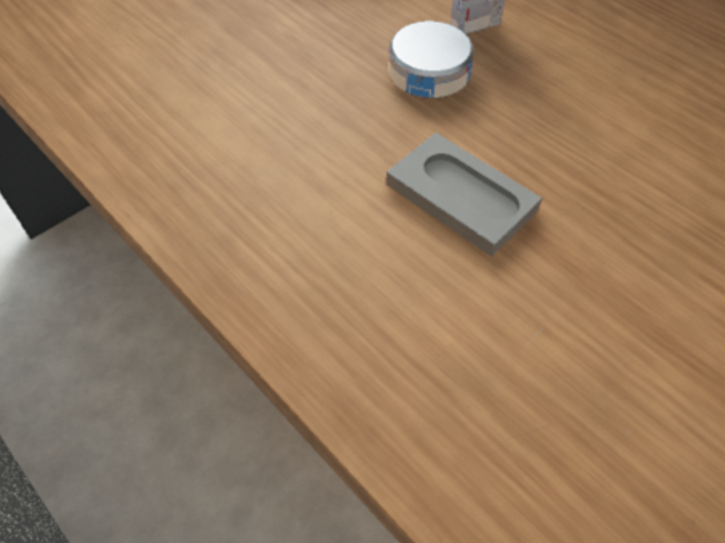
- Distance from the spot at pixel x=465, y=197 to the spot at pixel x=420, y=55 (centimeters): 16.7 centimeters
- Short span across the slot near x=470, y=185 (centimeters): 3.4 centimeters
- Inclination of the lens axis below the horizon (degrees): 55 degrees
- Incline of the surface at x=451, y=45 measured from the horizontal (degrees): 0 degrees
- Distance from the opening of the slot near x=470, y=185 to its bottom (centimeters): 0.8 centimeters
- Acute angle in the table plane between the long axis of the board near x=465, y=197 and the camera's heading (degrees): 47 degrees
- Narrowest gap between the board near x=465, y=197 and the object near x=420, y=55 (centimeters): 6.2 centimeters
